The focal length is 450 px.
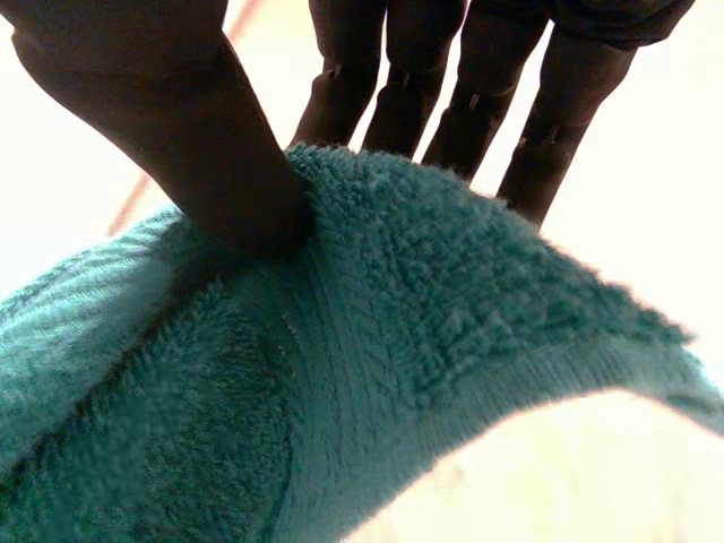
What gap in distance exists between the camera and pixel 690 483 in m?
0.470
